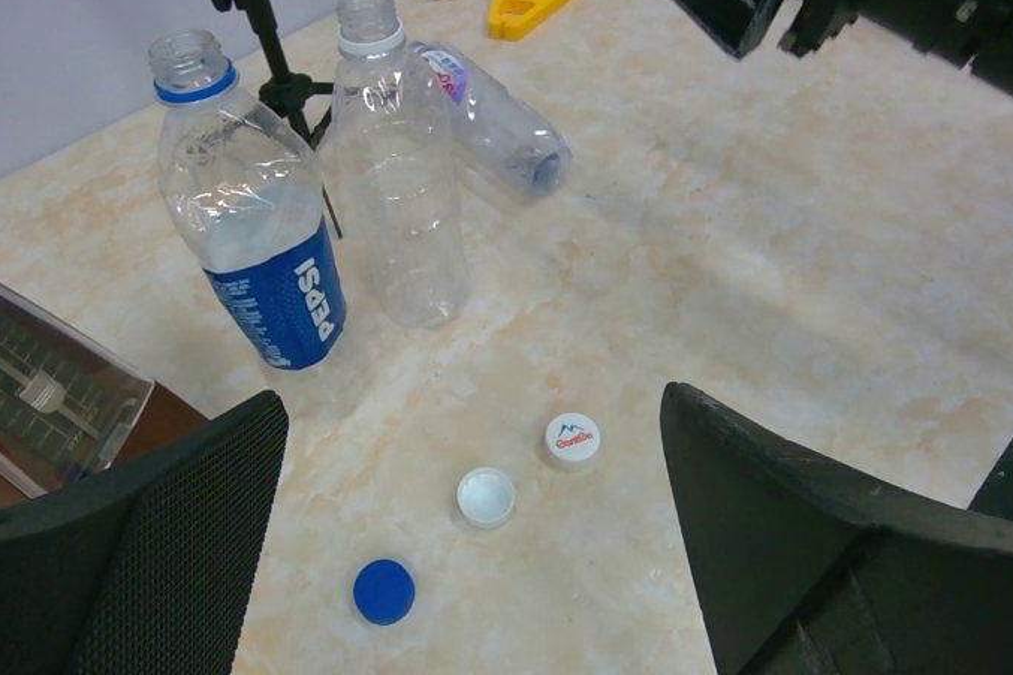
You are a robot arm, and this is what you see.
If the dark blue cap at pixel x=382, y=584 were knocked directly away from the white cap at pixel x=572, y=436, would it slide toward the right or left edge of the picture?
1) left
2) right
1

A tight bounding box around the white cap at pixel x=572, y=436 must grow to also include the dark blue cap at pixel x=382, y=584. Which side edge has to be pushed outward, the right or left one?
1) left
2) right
1

